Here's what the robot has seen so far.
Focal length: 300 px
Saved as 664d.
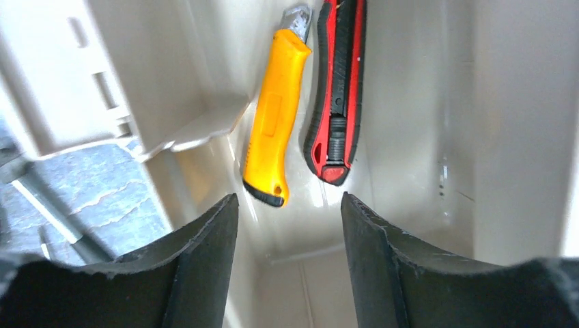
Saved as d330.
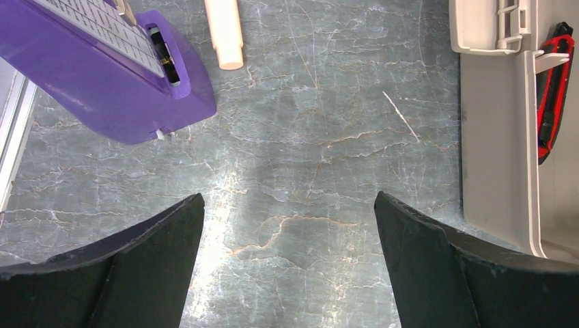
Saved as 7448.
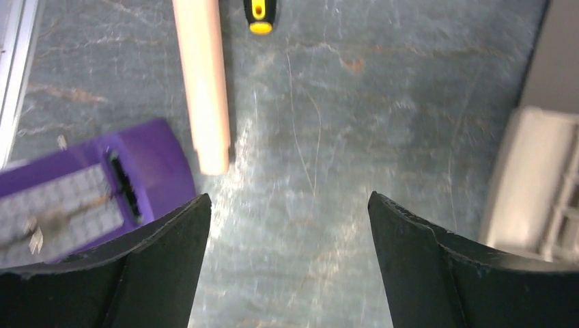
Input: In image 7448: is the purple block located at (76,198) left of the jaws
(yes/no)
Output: Yes.
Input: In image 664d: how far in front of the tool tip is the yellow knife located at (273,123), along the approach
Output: That'd be 0.077 metres.
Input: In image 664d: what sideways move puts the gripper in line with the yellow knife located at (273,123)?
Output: About 0.013 metres left, I think.
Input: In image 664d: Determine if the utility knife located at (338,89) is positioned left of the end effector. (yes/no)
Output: No.
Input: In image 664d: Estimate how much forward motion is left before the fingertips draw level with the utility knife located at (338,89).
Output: The utility knife located at (338,89): 0.096 metres.
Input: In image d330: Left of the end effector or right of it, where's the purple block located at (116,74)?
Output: I'm going with left.
